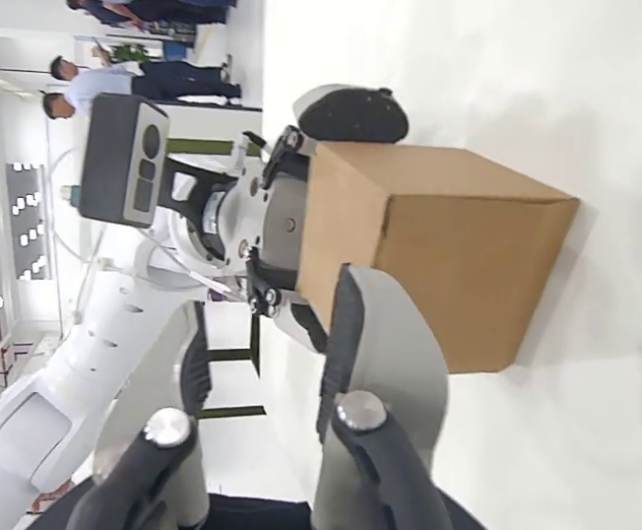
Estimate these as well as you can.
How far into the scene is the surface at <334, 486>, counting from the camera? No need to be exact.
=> Approximately 81 millimetres.
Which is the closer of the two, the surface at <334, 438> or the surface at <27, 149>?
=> The surface at <334, 438>.
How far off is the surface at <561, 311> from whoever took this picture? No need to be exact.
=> Approximately 197 millimetres.
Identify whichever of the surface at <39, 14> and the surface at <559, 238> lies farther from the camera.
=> The surface at <39, 14>.
